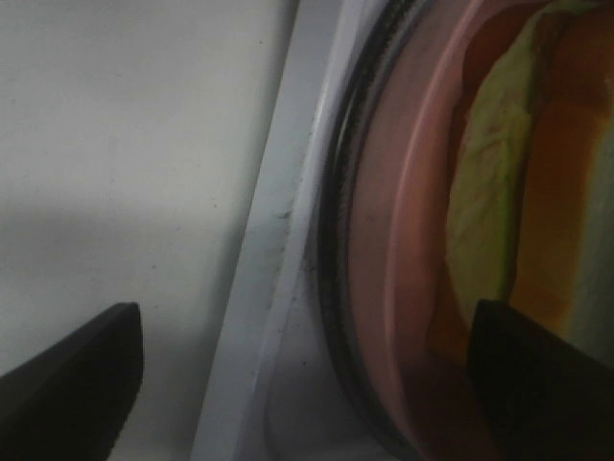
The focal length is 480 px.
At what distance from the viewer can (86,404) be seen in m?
0.091

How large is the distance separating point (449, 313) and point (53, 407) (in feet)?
0.419

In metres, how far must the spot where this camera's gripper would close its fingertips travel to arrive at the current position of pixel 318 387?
0.066

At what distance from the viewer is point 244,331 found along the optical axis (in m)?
0.163

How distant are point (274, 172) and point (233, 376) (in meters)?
0.071

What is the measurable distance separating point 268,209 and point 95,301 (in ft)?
0.240

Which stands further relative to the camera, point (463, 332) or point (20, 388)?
point (463, 332)

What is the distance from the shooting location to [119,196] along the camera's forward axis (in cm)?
17.4

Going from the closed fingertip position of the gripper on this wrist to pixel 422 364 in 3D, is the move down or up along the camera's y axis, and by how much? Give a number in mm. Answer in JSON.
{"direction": "down", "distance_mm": 24}

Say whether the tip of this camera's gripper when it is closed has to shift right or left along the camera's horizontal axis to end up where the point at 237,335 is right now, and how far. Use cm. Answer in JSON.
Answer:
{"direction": "left", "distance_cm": 2.4}

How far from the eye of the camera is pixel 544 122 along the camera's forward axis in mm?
149

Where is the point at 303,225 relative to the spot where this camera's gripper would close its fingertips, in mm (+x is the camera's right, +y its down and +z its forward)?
(-1, -27, 33)

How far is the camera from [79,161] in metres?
0.165

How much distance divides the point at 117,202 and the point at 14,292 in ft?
0.143

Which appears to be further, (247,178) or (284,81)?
(247,178)

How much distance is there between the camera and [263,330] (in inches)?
6.12

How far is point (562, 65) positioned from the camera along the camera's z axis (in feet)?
0.481

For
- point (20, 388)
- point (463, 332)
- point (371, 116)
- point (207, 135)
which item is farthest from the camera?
point (207, 135)

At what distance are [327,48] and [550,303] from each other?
105mm

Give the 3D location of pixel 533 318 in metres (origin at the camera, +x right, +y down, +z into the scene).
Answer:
(0.072, 0.034, 0.153)

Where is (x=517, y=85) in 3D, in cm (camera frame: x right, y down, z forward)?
(6.7, -4.0, 15.3)

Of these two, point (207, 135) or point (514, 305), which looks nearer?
point (514, 305)

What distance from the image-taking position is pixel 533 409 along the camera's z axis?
93 mm

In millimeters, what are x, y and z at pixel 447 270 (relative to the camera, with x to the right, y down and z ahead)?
(48, 20, 164)

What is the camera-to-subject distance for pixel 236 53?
0.184 m

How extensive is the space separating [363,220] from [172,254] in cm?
8.7

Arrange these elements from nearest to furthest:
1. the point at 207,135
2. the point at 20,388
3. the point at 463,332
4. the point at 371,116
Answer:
the point at 20,388, the point at 371,116, the point at 463,332, the point at 207,135
